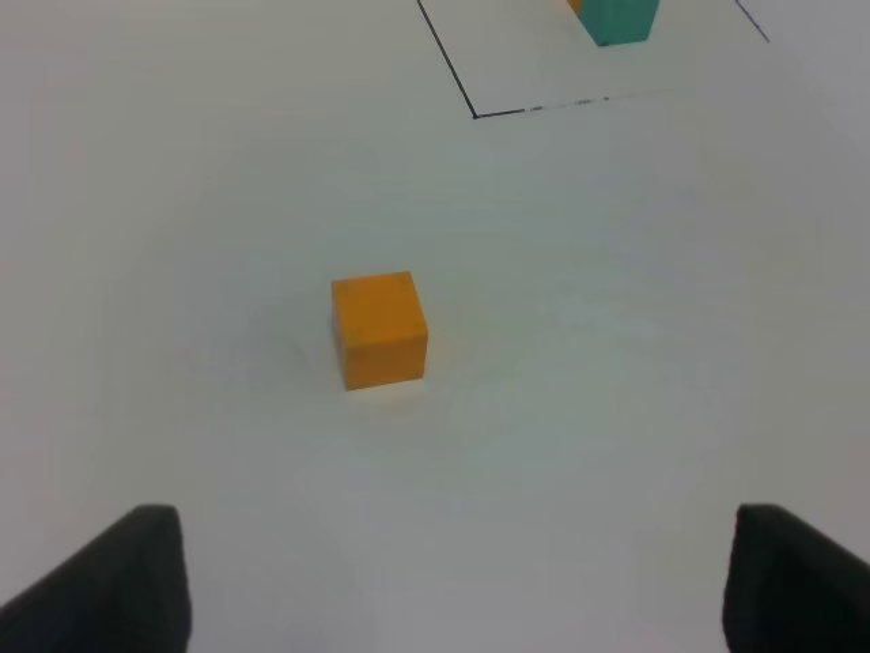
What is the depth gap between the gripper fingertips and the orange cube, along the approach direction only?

249 mm

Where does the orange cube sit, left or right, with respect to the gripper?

left

